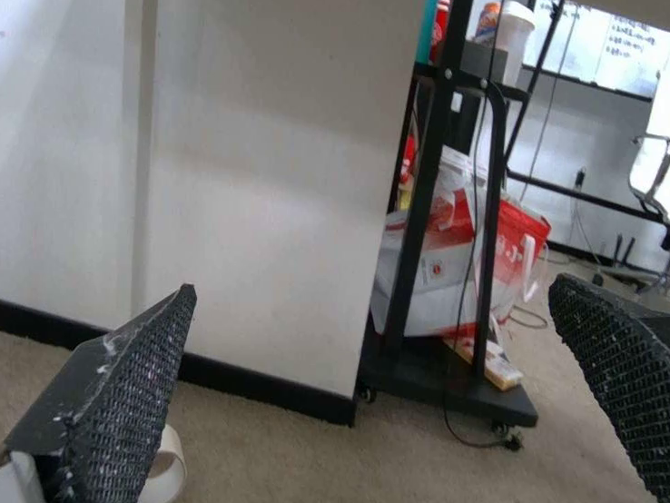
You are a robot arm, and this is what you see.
Tell me the distance from the camera to the spot at pixel 232,208. Answer: 0.801 m.
How far away does the spot at pixel 75,315 sit from the point where this was shot? Answer: 0.871 m.
Depth to the spot at pixel 612,214, please. Answer: 2.745 m.
Now find how far the spot at pixel 625,63 is from the spot at pixel 658,61. Answer: 0.166 m.
Of the spot at pixel 112,95 and the spot at pixel 658,61, which lies nearer to the camera? Answer: The spot at pixel 112,95.
Tell me the distance from the camera to the spot at pixel 389,399. Answer: 1.013 m.
